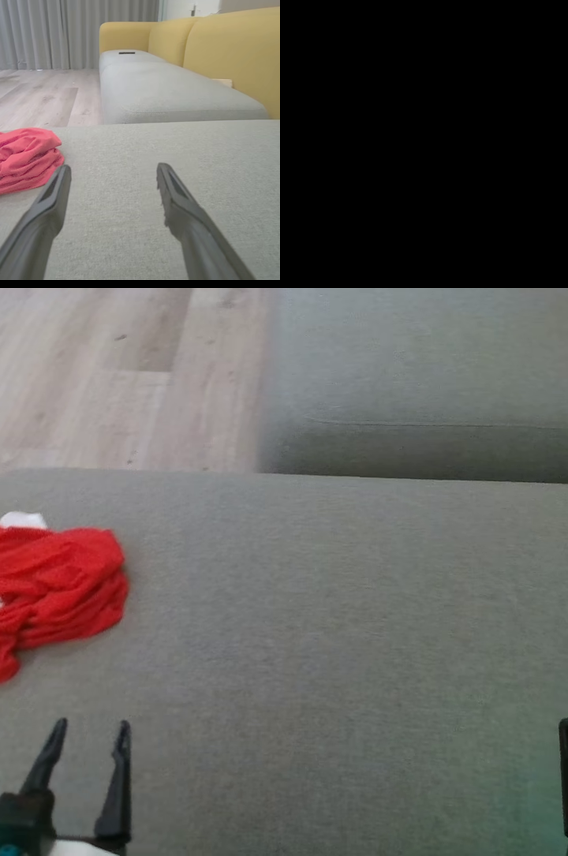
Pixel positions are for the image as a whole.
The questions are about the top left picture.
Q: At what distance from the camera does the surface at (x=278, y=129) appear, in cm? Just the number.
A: 50.4
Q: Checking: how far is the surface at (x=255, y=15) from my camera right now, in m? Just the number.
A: 1.040
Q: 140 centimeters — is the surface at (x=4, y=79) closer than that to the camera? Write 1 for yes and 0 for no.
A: 0
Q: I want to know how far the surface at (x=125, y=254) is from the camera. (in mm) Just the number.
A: 210
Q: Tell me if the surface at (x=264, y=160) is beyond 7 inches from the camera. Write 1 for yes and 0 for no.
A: 1
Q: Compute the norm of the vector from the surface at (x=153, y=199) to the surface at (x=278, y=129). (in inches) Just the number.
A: 14.7
